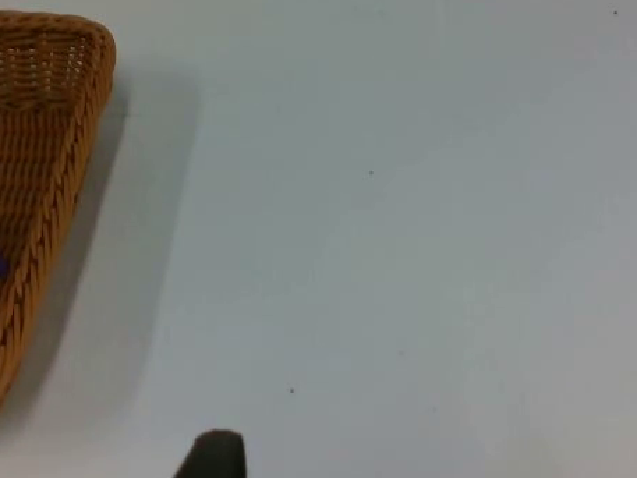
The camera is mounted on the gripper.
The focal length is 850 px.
Q: From the viewpoint of this shot, is the basket near (63, 169) under 22 cm away? (yes/no)
A: no
Q: Distance, the basket near (63, 169) to the spot at (377, 404)? Reply in plain English.
A: I'd say 21.6 cm.
Q: Is the spot at (377, 404) set back farther from the camera than the spot at (457, 135)? (yes/no)
A: no
Q: What's the distance between the spot at (152, 254) and the spot at (457, 135)? Reply in plain English.
A: roughly 22.0 cm
Q: The spot at (262, 123) is how far from the camera? Reply in plain English.
A: Its depth is about 58.6 cm.
Q: depth from camera for the spot at (365, 138)
Reply in plain English.
A: 57.5 cm or so.
Q: Find the depth of the spot at (530, 82). Reply in plain English.
A: Close to 61.4 cm.
